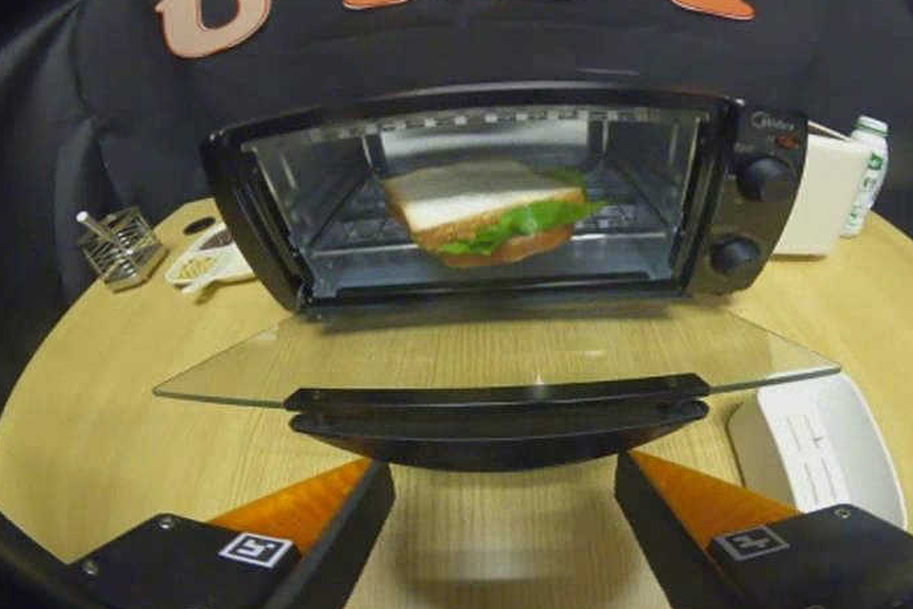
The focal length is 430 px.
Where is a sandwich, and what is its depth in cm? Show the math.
Position in the image: (487, 213)
Edges: (405, 224), (587, 197)
Size in the image = √((587 - 405)² + (224 - 197)²) = 184 px
Actual size ≈ 12.0 cm
Distance = focal length × actual size / size in the image = 430 × 12.0 / 184 = 28.0 cm
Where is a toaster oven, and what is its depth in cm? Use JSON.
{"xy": [682, 160], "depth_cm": 24.9}
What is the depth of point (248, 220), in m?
0.236
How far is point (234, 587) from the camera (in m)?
0.057
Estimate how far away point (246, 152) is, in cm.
21.3
